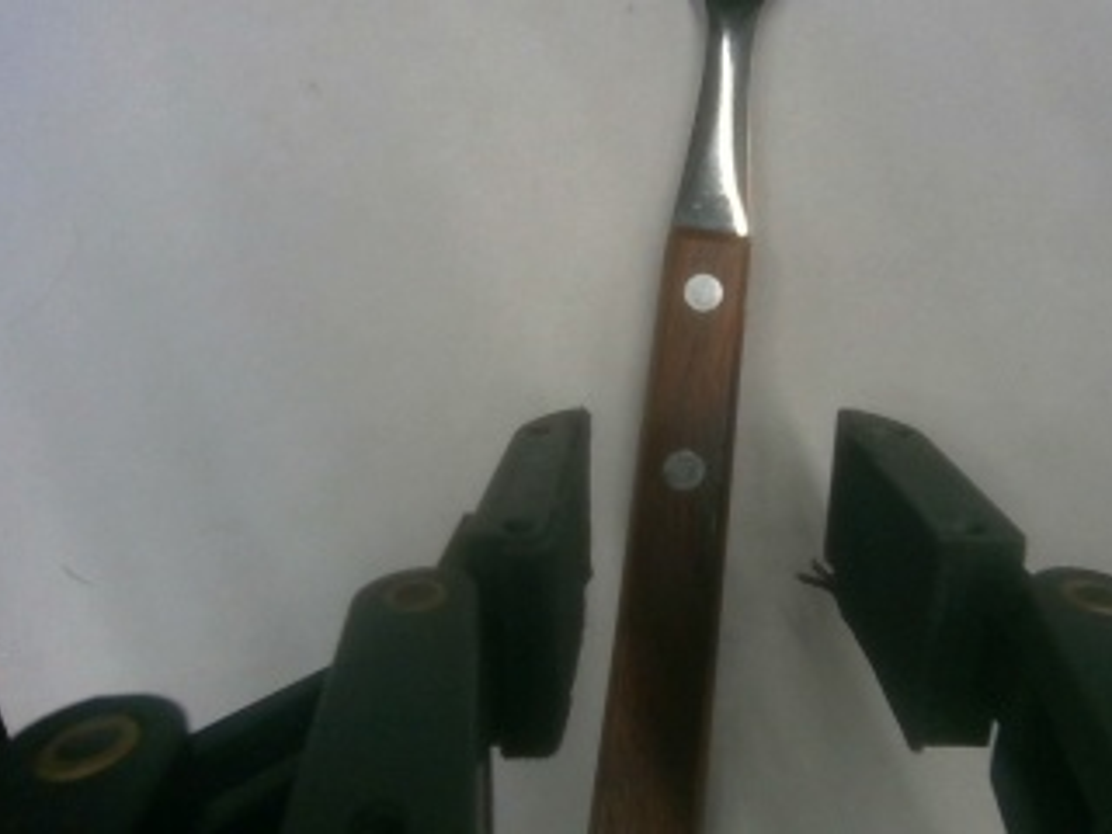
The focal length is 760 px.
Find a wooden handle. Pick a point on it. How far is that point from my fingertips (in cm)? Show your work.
Where the fingertips would meet: pixel (705, 462), depth ≈ 11.2 cm
Wooden handle: pixel (658, 703), depth ≈ 10.8 cm
Forward = object depth − fingertip depth = 10.8 − 11.2 = -0.4 cm
Right of the fingertips ≈ -0.7 cm
Down from the fingertips ≈ 3.5 cm
Straight-line distance = √(forward² + right² + down²) = √((-0.4)² + (-0.7)² + 3.5²) = 3.6 cm
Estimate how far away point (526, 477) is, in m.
0.082
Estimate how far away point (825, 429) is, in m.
0.121
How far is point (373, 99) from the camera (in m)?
0.130
